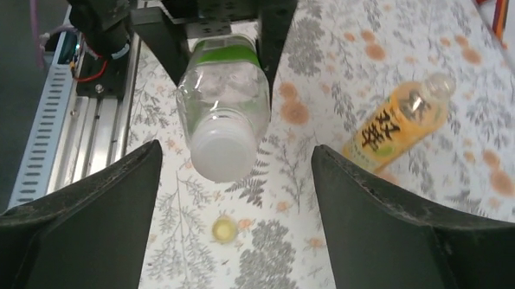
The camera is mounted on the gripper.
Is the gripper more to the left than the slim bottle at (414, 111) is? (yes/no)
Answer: yes
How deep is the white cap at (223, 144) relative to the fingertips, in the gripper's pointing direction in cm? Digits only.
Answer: 1.0
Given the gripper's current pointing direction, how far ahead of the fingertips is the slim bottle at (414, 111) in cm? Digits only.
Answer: 14.7
